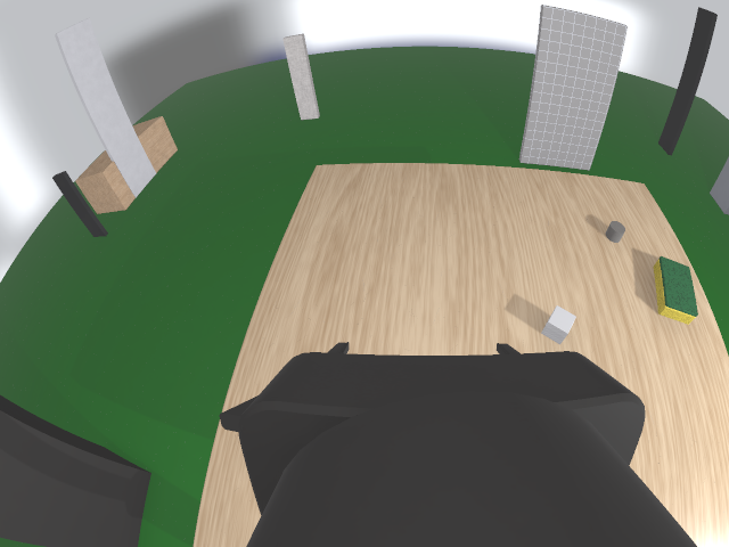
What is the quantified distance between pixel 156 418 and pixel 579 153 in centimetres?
251.9

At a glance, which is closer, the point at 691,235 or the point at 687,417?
the point at 687,417

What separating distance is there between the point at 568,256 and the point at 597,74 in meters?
1.526

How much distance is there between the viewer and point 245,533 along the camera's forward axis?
0.892 ft

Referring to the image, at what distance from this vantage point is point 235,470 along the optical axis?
0.322 metres

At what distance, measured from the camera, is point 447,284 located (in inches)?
17.61

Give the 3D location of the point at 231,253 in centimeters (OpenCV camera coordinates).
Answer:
(-66.2, -9.8, 155.9)

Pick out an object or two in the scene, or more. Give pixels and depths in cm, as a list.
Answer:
- cap (615, 231): 43.4 cm
- cube (558, 325): 34.8 cm
- sponge (674, 291): 33.9 cm

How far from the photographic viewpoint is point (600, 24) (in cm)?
97.5

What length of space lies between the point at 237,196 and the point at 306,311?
1663 millimetres

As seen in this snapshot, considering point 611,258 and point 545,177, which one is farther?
point 545,177

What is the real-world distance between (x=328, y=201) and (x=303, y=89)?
6.919ft

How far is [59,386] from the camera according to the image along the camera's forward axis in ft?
3.846

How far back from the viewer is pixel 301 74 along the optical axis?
2.136m

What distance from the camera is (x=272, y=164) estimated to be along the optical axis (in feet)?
6.714

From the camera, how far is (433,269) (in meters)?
0.467

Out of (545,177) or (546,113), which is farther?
(546,113)

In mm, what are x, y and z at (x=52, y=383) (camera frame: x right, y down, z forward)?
(-1746, 593, 1188)
